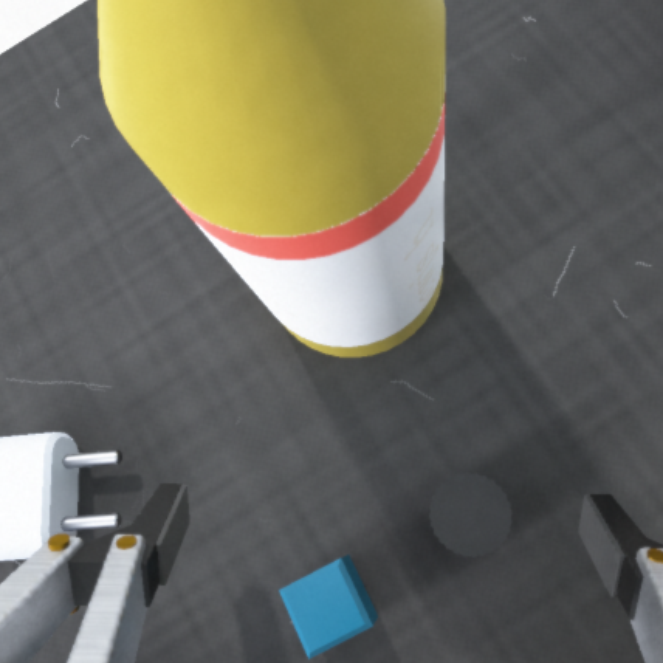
The bottle at pixel (288, 103) and point (78, 324) sit about 165 mm from each other.
The cube at pixel (329, 606) and point (488, 101) sit about 171 mm from each other.
Point (530, 203) and the charger at pixel (33, 493) sit about 179 mm from each other.
